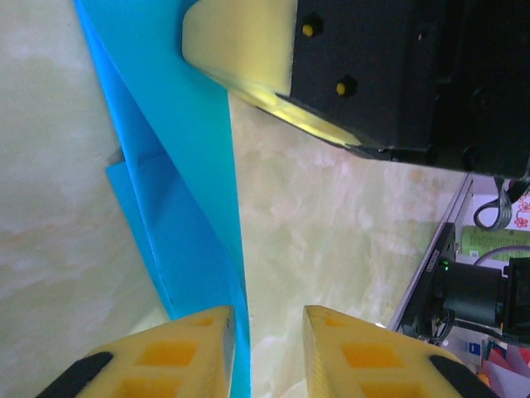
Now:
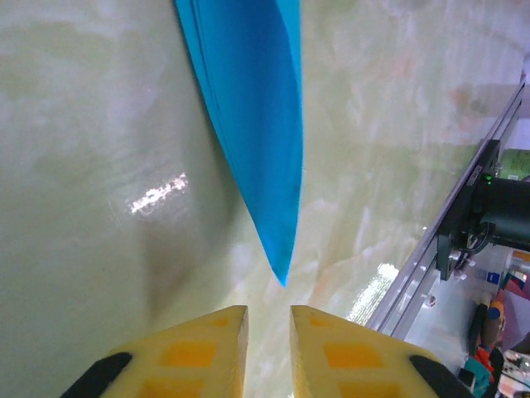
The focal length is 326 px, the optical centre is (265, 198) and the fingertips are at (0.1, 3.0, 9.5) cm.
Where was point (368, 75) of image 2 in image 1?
[307, 219]
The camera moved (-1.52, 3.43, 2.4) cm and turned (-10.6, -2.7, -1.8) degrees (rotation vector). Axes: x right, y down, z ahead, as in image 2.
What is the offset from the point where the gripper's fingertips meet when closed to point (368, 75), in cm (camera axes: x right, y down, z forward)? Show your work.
In image 1: (307, 219)
Lens distortion: small
With the camera's turn undone = (307, 219) rotated by (10.6, 2.7, 1.8) degrees = (323, 160)
Shift in y = 160 - 75 = 85 px
Pixels from centre = 160 - 198 = -38 px
Depth = (focal length × move down - pixels from centre × move ahead) / shift = (326 × 3.43 - (-38) × 2.4) / 85 = (1118.18 - (-91.2)) / 85 = 1209.38 / 85 = 14.2 cm
Right of the camera = (x - centre x) × depth / focal length = (368 - 265) × 14.2 / 326 = 4.5 cm
Down from the camera = (y - centre y) × depth / focal length = (75 - 198) × 14.2 / 326 = -5.4 cm
From the fingertips = (right, down, depth) - fingertips = (4.5, -5.4, 14.2) - (0.1, 3.0, 9.5) = (4.4, -8.4, 4.7) cm
Between the fingers? no
